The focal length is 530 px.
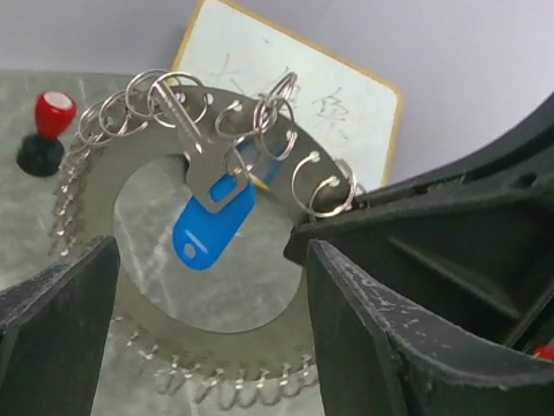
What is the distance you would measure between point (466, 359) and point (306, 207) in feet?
0.416

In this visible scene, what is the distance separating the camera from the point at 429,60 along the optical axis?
0.742 m

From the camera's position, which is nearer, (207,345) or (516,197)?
(516,197)

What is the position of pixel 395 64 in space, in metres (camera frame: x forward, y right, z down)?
(0.774, 0.170, -0.208)

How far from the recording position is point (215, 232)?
193 mm

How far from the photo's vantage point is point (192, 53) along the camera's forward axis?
0.604m

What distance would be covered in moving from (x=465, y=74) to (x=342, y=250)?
60.0 centimetres

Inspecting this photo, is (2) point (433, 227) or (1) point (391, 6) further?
(1) point (391, 6)

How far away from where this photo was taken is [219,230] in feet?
0.631

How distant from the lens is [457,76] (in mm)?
719

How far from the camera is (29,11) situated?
0.553m

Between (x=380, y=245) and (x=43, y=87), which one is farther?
(x=43, y=87)

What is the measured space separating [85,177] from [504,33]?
2.024ft

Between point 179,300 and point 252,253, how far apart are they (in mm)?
117

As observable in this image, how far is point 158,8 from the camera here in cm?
65.8

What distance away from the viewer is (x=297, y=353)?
23.5 cm

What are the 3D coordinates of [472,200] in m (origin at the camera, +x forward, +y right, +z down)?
(0.171, 0.061, -0.002)

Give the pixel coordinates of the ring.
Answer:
(207,345)
